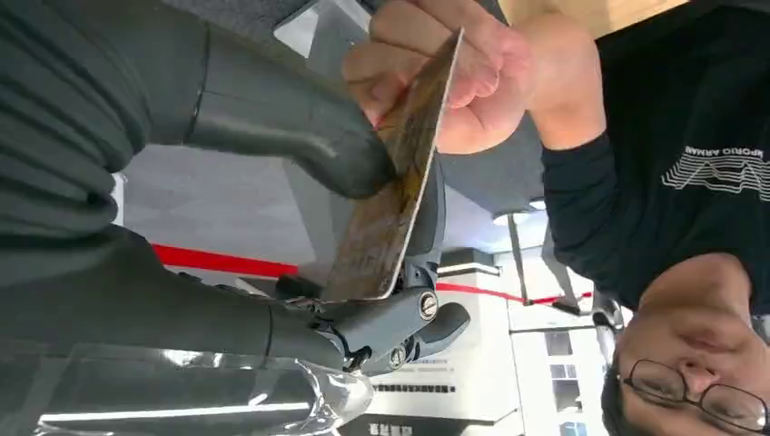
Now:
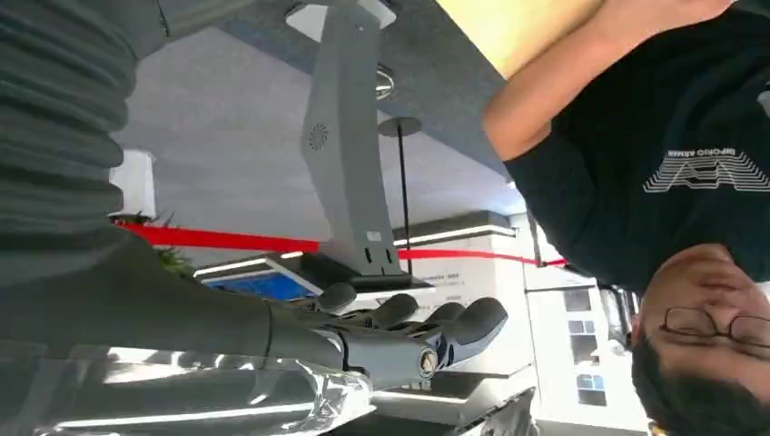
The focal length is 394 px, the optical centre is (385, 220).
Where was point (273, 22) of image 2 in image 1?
[262, 35]
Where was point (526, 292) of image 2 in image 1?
[510, 333]
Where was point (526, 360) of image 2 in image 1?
[511, 405]
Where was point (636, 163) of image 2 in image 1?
[658, 163]
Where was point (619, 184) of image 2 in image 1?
[641, 186]
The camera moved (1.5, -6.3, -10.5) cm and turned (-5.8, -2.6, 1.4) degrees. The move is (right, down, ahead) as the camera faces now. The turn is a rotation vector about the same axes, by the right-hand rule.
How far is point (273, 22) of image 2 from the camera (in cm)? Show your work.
Match in image 1: (262, 35)
Lens distortion: small
With the camera's turn undone = (262, 35) rotated by (5.8, 2.6, -1.4) degrees = (270, -10)
Shift in y = -10 - 22 = -32 px
Pixels from centre = -10 - 220 = -230 px
Depth = (focal length * move down - pixels from centre * move ahead) / shift = (394 * (-6.3) - (-230) * (-10.5)) / (-32) = (-2482.2 - 2415) / (-32) = -4897.2 / (-32) = 153.0 cm
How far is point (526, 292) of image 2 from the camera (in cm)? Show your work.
Match in image 1: (510, 333)
Lens distortion: small
With the camera's turn undone = (510, 333) rotated by (5.8, 2.6, -1.4) degrees = (529, 289)
Shift in x = 529 - 526 = 3 px, too small to triangulate
Depth by eye ≈ 565.8 cm
